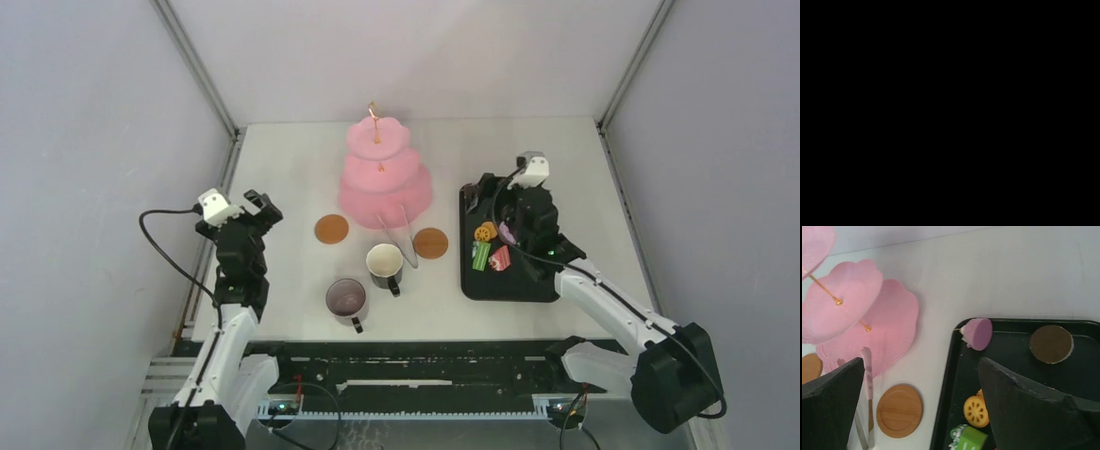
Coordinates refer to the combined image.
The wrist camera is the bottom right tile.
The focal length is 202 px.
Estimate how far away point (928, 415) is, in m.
0.34
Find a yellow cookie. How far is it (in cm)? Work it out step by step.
Position in the image: (976, 411)
Endpoints: (970, 397), (980, 427)
Apparent size = sqrt((980 - 970)^2 + (427 - 397)^2) = 32 px
Real size ≈ 4.5 cm
Distance from the camera = focal length * real size / apparent size = 202 * 4.5 / 32 = 28.4 cm
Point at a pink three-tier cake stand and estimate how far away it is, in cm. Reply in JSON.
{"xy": [856, 312], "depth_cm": 34.7}
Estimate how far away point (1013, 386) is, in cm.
9.3
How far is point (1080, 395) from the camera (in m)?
0.28
